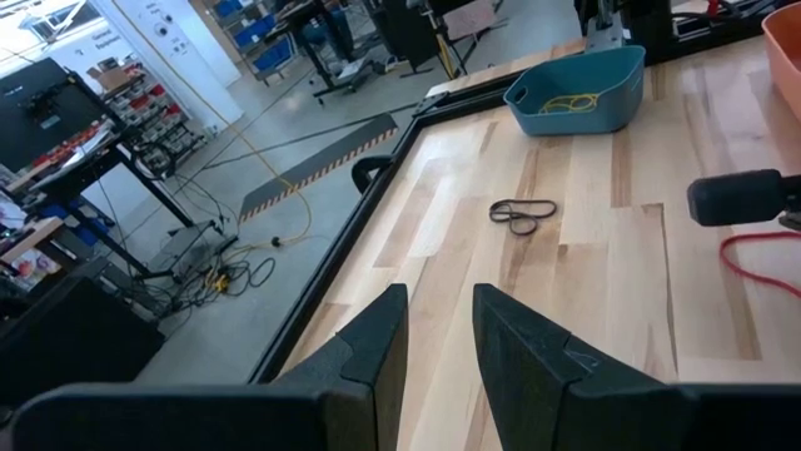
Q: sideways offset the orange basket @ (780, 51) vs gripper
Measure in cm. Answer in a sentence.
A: The off-center distance of the orange basket @ (780, 51) from the gripper centerline is 31.7 cm right.
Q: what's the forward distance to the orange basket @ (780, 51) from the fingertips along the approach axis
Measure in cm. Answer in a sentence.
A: In the pointing direction, the distance still to close between the jaws and the orange basket @ (780, 51) is 28.7 cm.
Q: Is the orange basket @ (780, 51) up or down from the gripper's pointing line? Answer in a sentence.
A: In the end effector's frame, the vertical direction toward the orange basket @ (780, 51) is up.
